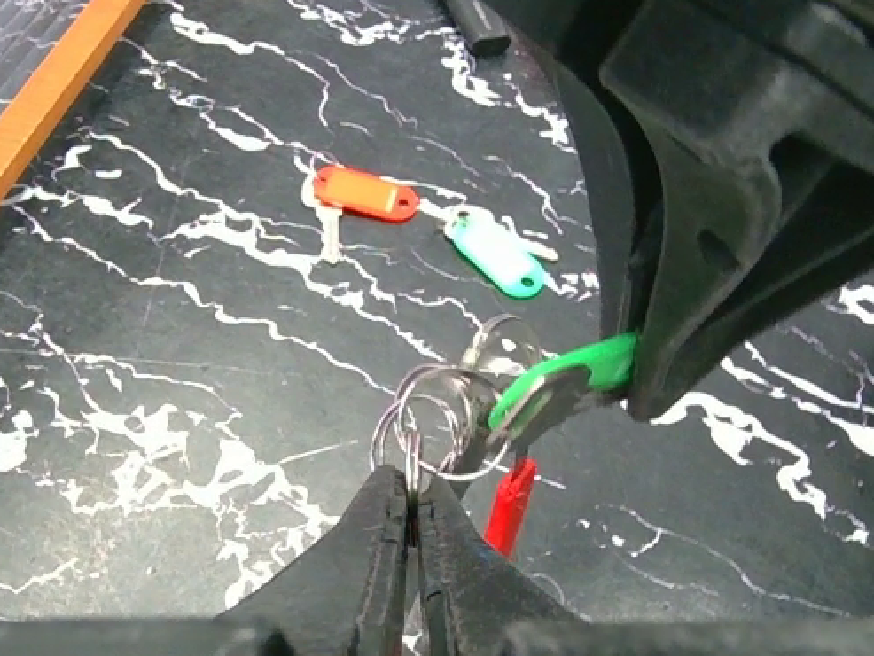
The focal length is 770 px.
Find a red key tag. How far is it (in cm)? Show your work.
Position in the image: (357, 192)
Endpoints: (315, 182), (417, 205)
Size in pixels = √((417 - 315)² + (205 - 182)²) = 105 px
True size ≈ 4.8 cm
Depth = focal length × true size / size in pixels = 770 × 4.8 / 105 = 35.2 cm
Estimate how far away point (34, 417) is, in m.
0.287
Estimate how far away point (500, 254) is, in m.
0.342
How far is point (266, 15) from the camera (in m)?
0.421
